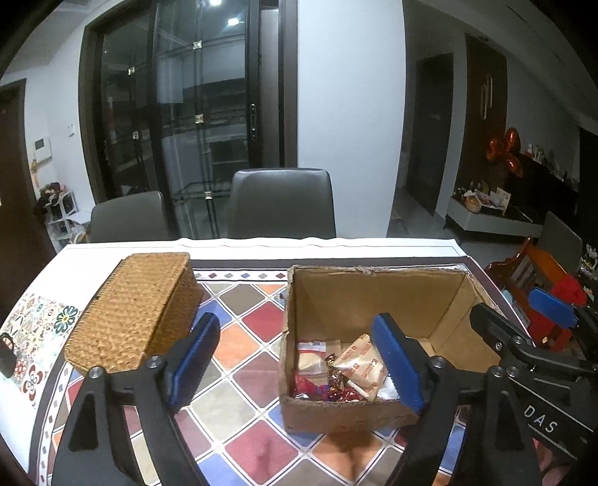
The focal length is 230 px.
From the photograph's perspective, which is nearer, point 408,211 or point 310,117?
point 310,117

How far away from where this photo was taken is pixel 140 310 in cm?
26.5

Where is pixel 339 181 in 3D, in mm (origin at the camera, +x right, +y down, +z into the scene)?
(252, -418, 1266)

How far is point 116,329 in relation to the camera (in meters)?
0.23

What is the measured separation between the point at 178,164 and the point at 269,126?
0.66 meters

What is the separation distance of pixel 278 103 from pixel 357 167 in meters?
0.58

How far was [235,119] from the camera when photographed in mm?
1152

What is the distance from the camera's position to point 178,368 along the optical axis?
0.222 feet

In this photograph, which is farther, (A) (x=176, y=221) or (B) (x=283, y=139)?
(A) (x=176, y=221)

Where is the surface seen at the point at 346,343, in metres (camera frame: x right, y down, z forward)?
(0.076, 0.135, 0.324)

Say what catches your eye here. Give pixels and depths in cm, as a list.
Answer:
- open cardboard box (374, 299): 26.8 cm
- closed wicker basket (138, 310): 26.4 cm

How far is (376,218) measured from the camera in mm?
1397

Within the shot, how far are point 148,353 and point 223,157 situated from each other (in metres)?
1.32

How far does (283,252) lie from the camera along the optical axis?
548mm

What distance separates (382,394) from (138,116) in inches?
72.55

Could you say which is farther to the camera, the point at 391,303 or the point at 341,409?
the point at 391,303

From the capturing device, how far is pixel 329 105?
1017mm

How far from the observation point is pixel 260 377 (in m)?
0.29
